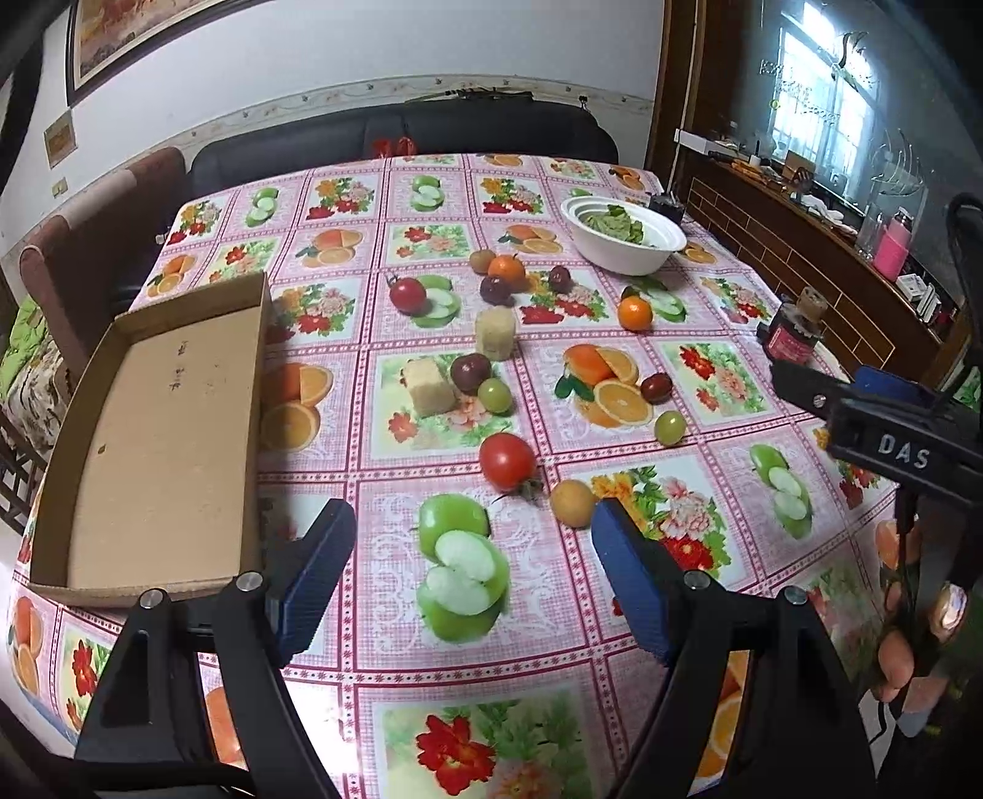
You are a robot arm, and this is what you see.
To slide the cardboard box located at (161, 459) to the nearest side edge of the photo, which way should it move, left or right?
left
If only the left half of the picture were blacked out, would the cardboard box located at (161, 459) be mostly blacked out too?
yes
